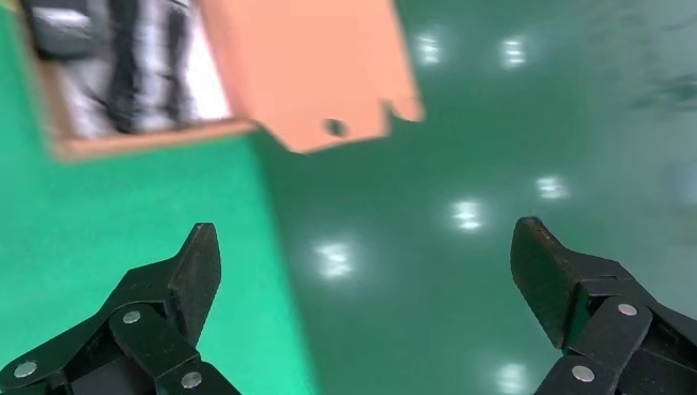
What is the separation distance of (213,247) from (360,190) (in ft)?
1.700

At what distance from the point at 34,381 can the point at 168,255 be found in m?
0.400

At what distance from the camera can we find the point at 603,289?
109mm

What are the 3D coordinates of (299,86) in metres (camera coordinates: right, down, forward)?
(-0.060, -0.135, 0.571)

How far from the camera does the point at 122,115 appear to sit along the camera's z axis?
44.5 centimetres

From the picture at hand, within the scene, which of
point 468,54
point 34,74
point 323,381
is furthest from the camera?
point 468,54

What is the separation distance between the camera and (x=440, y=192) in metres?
0.739

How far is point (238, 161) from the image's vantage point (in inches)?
20.87

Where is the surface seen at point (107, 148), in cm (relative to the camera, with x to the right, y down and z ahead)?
(-22.8, -4.6, 43.4)

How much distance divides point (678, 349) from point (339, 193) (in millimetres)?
537

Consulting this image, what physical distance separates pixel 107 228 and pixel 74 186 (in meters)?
0.047

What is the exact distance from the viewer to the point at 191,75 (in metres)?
0.499

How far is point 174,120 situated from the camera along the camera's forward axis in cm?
48.0

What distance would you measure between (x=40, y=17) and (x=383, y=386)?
1.885ft

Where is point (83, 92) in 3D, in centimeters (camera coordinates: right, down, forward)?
(-24.5, -9.7, 42.5)

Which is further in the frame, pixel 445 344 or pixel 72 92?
pixel 445 344

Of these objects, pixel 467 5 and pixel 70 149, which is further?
pixel 467 5

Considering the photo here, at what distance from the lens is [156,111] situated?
0.468 metres

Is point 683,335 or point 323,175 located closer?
point 683,335

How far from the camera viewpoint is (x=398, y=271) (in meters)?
0.683

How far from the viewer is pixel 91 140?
0.425 metres

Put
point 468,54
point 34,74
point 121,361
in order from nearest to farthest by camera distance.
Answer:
point 121,361 → point 34,74 → point 468,54

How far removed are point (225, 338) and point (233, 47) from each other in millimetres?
321
